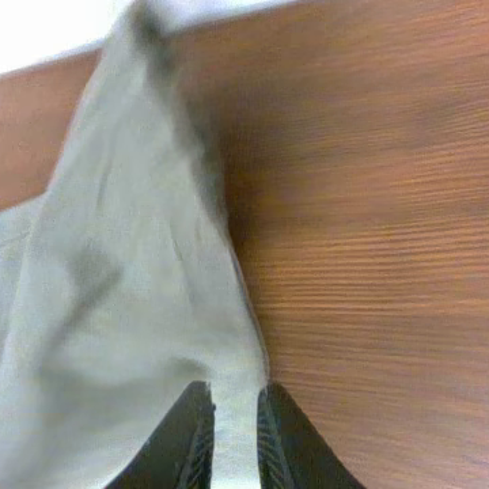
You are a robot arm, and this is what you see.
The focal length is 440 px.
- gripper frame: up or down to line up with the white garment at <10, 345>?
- down
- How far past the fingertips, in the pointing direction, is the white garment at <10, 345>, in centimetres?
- 13.0 centimetres
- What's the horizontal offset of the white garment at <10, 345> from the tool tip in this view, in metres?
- left by 0.128 metres
